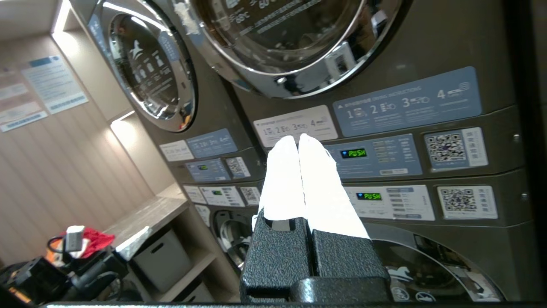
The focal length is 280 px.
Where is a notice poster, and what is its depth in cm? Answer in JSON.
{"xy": [54, 83], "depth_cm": 156.6}
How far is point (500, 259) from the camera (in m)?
0.634
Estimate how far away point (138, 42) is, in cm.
102.1
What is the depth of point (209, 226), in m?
1.530
